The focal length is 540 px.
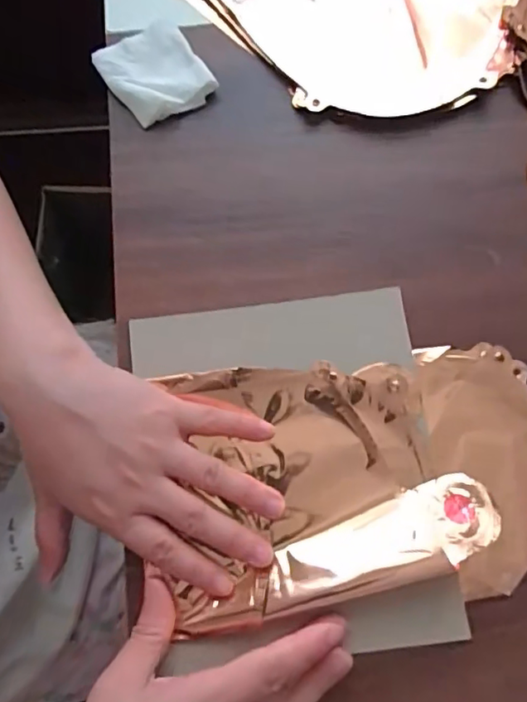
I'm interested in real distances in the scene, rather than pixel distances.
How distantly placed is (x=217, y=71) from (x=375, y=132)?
120 millimetres

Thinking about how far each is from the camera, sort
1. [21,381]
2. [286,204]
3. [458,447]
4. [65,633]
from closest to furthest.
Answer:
[21,381], [458,447], [286,204], [65,633]

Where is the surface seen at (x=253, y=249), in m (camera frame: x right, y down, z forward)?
(-0.007, -0.065, 0.345)

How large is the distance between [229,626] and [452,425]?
0.162m

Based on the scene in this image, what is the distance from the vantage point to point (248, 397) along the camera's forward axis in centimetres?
31.6

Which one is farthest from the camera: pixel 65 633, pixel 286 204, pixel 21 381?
pixel 65 633

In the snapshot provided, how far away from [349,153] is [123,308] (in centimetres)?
18.1

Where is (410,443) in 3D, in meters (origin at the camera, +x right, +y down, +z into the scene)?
(0.082, 0.051, 0.307)

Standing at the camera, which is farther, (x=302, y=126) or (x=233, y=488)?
(x=302, y=126)

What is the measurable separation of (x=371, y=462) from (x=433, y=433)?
3.9cm

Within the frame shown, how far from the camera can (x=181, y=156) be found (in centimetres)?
36.2

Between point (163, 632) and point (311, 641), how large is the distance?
2.85 inches

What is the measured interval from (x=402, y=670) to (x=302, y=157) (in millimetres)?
306

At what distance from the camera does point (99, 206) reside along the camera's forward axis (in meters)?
0.860

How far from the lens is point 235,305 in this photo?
33.1cm

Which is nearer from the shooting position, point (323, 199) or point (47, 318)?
point (47, 318)

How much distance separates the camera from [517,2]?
386 millimetres

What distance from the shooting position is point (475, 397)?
0.318 meters

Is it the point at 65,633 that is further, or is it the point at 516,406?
the point at 65,633

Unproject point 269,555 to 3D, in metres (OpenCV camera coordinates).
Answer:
(0.003, 0.108, 0.290)

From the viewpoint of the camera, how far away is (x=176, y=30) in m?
0.376

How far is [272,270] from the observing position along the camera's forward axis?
0.340 meters

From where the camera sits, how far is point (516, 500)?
0.306 m
